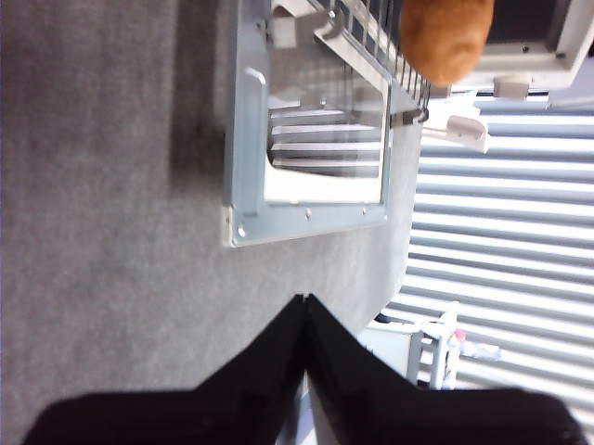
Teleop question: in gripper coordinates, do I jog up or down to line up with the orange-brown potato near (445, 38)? Up.
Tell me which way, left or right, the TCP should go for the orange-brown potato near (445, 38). Right.
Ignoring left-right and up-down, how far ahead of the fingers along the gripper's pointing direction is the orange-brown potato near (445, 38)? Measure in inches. Around 7.1 inches.
